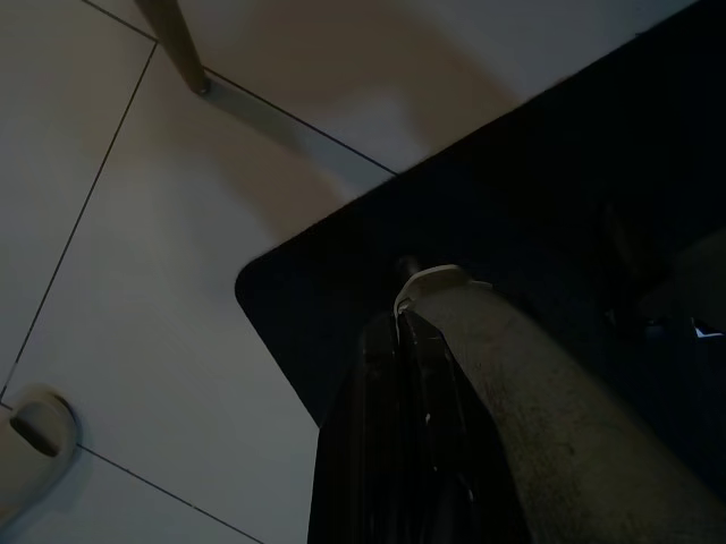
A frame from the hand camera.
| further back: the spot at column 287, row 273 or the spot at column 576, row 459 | The spot at column 287, row 273 |
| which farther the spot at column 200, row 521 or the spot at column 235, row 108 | The spot at column 200, row 521 |
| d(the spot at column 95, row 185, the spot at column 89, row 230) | 5.8 cm |
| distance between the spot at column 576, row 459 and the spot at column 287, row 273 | 52.5 cm |
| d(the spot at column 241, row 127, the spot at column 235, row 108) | 2.3 cm |
